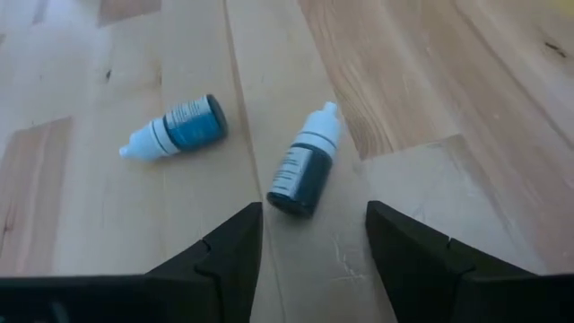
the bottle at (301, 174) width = 0.016 meters
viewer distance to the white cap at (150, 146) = 0.122 meters
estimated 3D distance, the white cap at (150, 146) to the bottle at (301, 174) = 0.067 meters
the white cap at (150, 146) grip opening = 0.014 meters
